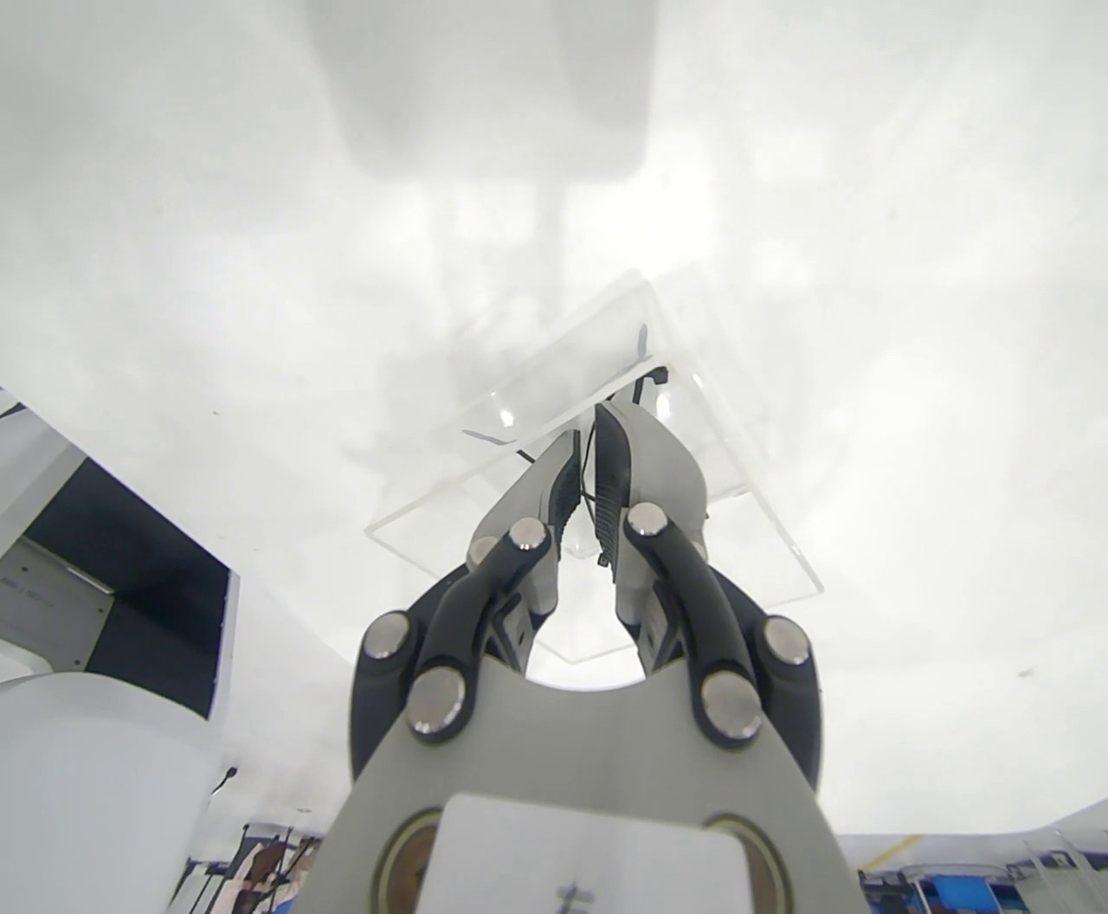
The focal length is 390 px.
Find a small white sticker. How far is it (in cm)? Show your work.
Position in the image: (502, 855)
Opposite edges: (432, 853), (744, 853)
Apparent size = 744 - 432 = 312 px
True size ≈ 3.5 cm
Distance = focal length · true size / apparent size = 390 · 3.5 / 312 = 4.4 cm
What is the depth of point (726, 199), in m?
0.094
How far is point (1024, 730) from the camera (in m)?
0.272
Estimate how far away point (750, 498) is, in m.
0.152
